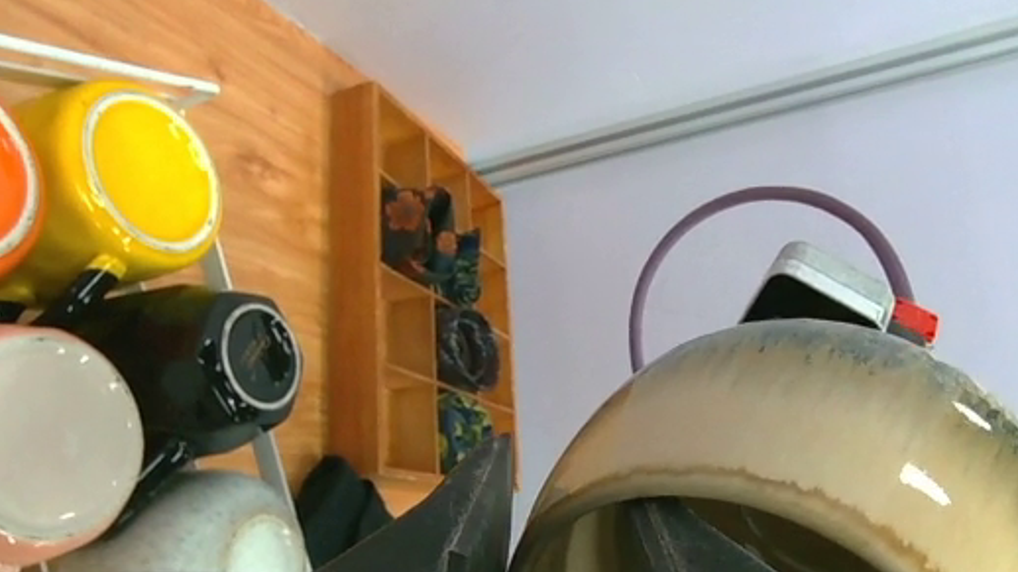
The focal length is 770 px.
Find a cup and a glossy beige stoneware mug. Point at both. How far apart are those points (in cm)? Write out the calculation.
Cup: pixel (32, 437), depth ≈ 25.0 cm
Glossy beige stoneware mug: pixel (836, 449), depth ≈ 10.4 cm
Gap across the image ≈ 21.3 cm
Depth gap = 25.0 − 10.4 = 14.6 cm
Distance = √(gap across the image² + depth gap²) = √(21.3² + 14.6²) = 25.8 cm
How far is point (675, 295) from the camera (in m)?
0.903
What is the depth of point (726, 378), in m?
0.118
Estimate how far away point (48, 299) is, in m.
0.321
